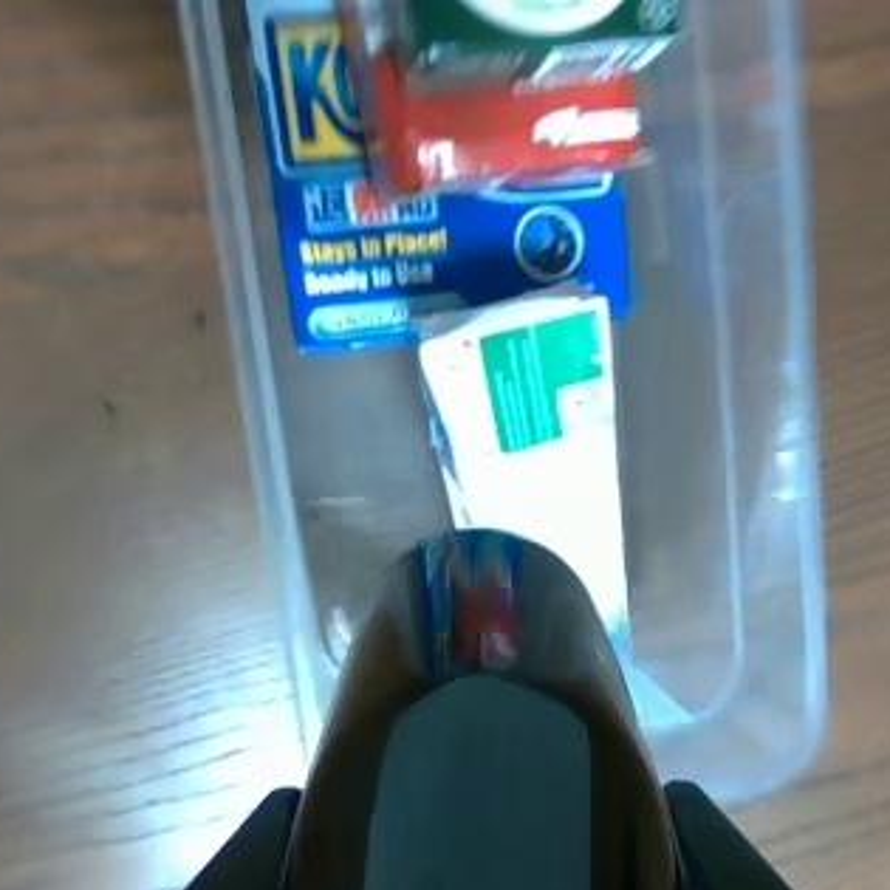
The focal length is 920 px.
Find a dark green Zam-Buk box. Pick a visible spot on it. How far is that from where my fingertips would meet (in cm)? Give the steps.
Where the fingertips would meet: pixel (449, 836), depth ≈ 9.5 cm
Dark green Zam-Buk box: pixel (541, 40), depth ≈ 20.0 cm
Ahead = object depth − fingertip depth = 20.0 − 9.5 = 10.5 cm
Right of the fingertips ≈ 1.9 cm
Down from the fingertips ≈ -13.7 cm
Distance = √(ahead² + right² + down²) = √(10.5² + 1.9² + (-13.7)²) = 17.4 cm
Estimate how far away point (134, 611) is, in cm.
29.0
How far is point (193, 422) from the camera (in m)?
0.286
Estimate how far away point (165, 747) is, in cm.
29.9
